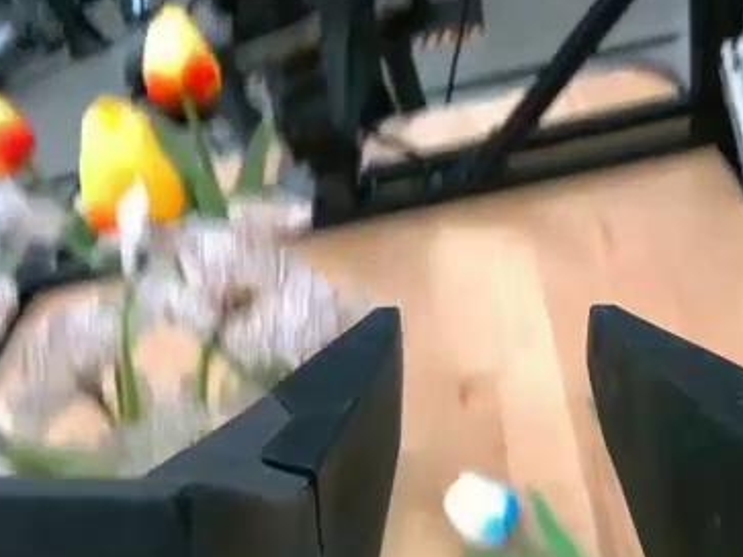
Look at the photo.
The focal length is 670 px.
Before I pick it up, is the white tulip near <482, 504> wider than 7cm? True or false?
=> false
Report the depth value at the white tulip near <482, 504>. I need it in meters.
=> 0.401m
